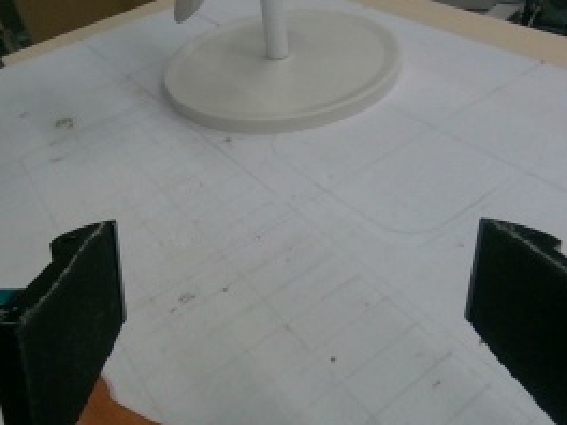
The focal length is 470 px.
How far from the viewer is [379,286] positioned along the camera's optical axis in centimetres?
24.0

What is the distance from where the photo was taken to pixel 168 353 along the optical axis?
0.219 m

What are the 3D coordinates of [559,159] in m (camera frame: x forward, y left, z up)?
(0.300, -0.169, 0.032)

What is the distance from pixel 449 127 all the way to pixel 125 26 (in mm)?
404

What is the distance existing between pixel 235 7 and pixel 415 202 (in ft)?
1.269

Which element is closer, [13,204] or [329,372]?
[329,372]

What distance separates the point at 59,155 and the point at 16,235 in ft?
0.289

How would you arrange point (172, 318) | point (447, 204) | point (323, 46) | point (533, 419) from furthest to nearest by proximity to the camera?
point (323, 46)
point (447, 204)
point (172, 318)
point (533, 419)

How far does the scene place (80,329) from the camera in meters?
0.077

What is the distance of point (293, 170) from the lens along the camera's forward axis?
0.315 metres

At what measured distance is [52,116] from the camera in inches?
15.80

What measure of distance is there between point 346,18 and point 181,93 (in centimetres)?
18.6

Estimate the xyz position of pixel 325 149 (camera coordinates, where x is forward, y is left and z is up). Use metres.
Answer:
(0.329, -0.028, 0.044)

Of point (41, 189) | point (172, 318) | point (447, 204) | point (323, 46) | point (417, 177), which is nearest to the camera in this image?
point (172, 318)

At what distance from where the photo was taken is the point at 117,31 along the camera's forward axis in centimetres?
54.0

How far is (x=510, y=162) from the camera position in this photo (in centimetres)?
30.3

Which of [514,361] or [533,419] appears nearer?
[514,361]

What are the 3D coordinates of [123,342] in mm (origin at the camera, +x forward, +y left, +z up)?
(225, 80, -65)

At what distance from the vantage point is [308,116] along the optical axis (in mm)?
345

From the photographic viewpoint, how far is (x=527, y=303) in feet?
0.275

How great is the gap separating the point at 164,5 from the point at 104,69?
0.708ft

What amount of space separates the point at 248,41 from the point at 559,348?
421mm

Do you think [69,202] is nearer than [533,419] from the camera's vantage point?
No
